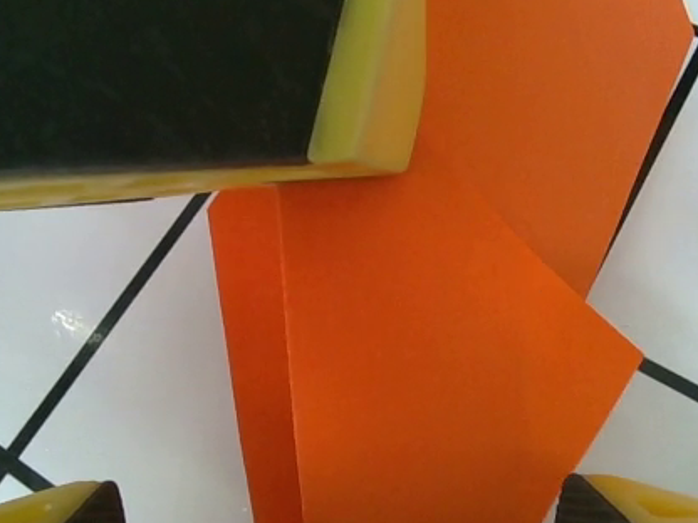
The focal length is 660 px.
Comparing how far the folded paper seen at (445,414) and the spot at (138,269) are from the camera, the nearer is the folded paper seen at (445,414).
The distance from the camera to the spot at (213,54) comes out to 5 centimetres.
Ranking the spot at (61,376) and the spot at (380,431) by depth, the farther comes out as the spot at (61,376).
